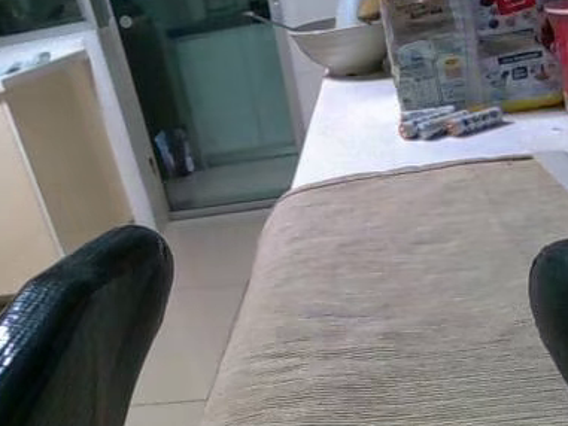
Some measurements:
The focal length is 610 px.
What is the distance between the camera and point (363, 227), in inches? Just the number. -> 13.4
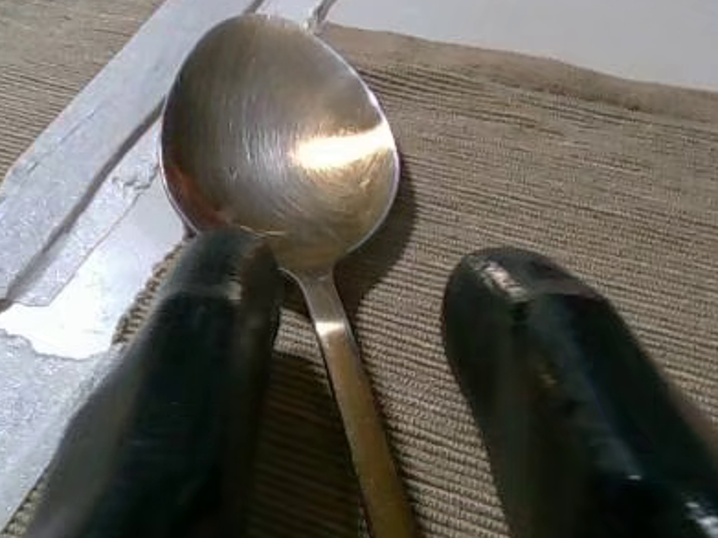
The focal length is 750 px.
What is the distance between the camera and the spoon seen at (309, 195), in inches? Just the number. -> 5.1
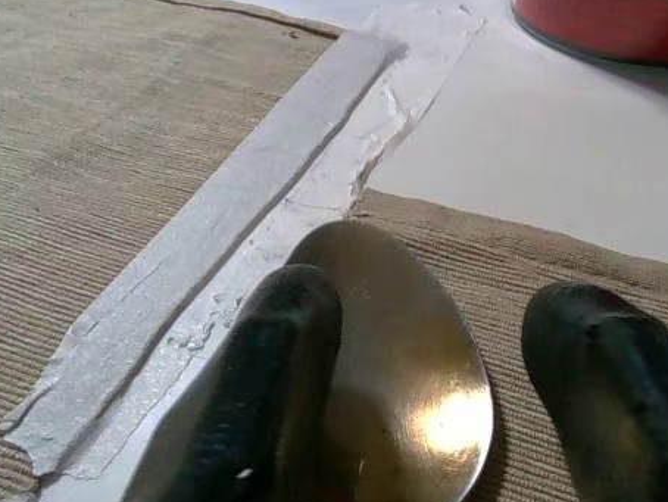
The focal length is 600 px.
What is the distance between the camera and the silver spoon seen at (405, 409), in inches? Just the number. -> 4.2
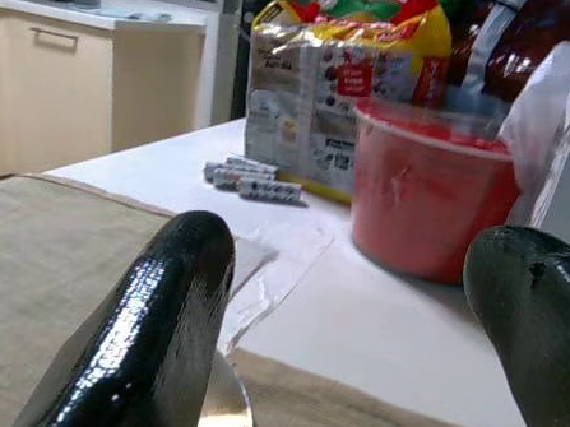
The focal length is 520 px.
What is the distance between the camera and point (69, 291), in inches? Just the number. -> 9.3
